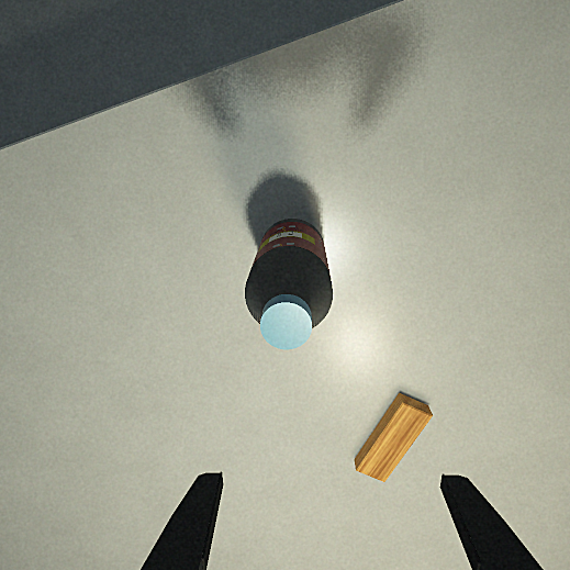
<question>What distance separates the block near [392, 437] from the camera?</question>
<answer>44.4 centimeters</answer>
<question>What's the distance from my viewpoint to the spot at [301, 282]?</question>
<answer>26.6 centimeters</answer>
<question>So how far away from us is the bottle near [289, 283] in this picture?</question>
<answer>26.3 centimeters</answer>
<question>Taking the spot at [382, 310] as the closer one, how much farther is the spot at [9, 477]?</question>
<answer>9.3 centimeters</answer>
<question>From the camera, how far is the spot at [125, 167]?</question>
<answer>38.0 centimeters</answer>
<question>How far is the spot at [45, 349] from where the picture was taken?</question>
<answer>44.7 centimeters</answer>
<question>Which one is more in the foreground, the spot at [420, 84] or the spot at [305, 535]?</question>
<answer>The spot at [420, 84]</answer>
